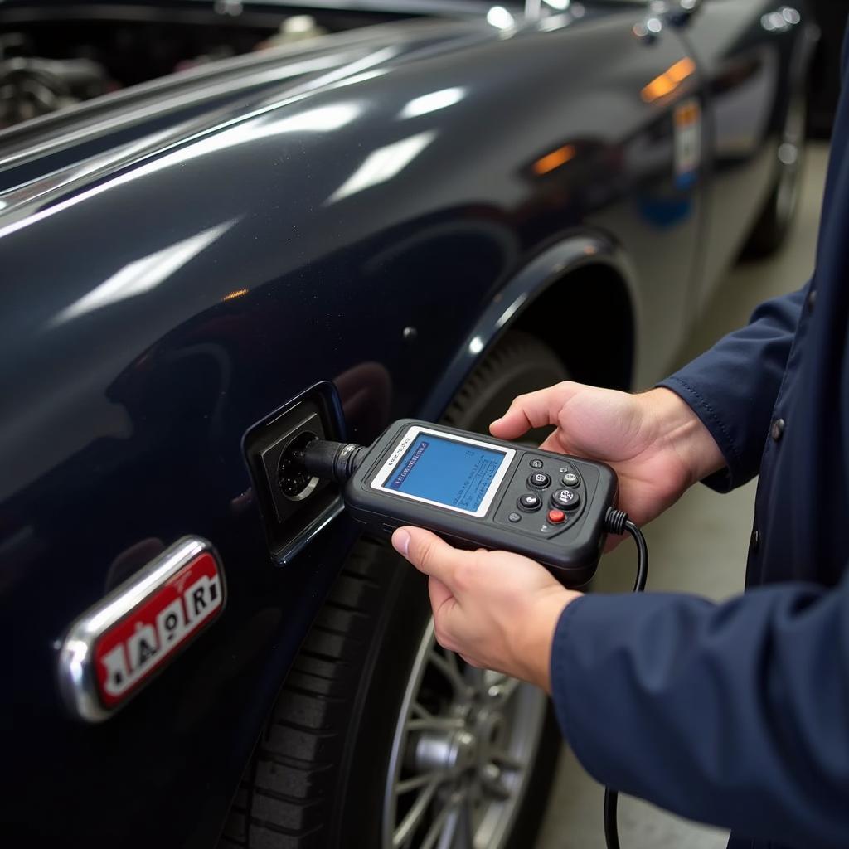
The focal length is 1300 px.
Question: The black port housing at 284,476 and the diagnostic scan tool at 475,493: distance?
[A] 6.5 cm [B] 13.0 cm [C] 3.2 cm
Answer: B

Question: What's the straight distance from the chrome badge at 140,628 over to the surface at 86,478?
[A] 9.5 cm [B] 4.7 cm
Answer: A

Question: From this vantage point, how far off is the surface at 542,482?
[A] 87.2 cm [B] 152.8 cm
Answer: A

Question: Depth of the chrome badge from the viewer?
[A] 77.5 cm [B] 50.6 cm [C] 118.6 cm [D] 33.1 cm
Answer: A

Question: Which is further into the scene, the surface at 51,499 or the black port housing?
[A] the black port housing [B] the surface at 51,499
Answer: A

